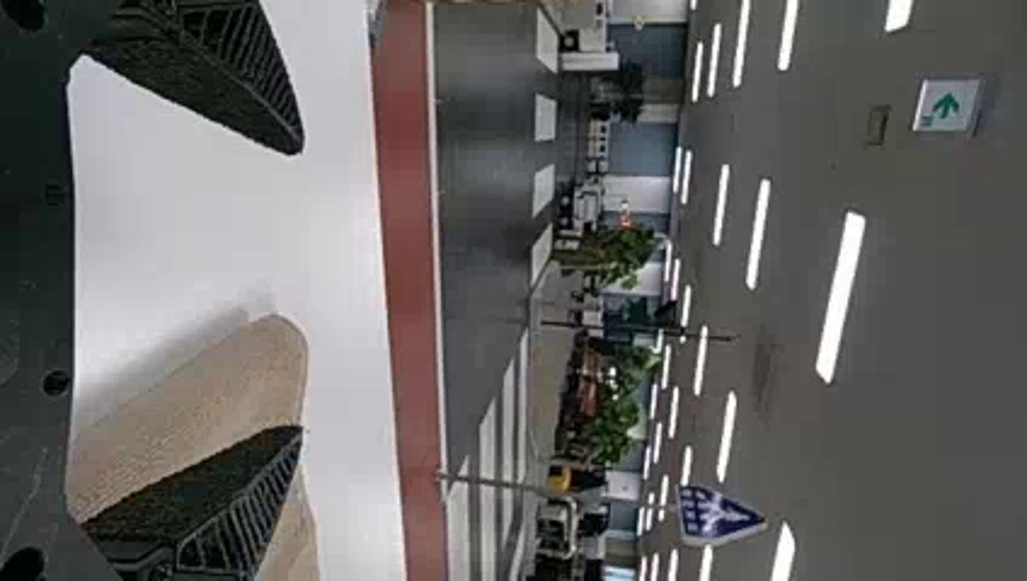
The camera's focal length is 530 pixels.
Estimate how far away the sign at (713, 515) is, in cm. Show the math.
True size ≈ 47.1 cm
Opposite edges: (681, 515), (759, 515)
Size in pixels = 759 - 681 = 78 px
Depth = focal length * true size / size in pixels = 530 * 47.1 / 78 = 320.0 cm
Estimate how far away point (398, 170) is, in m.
2.661
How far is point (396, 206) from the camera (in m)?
2.684
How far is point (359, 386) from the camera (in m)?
0.500
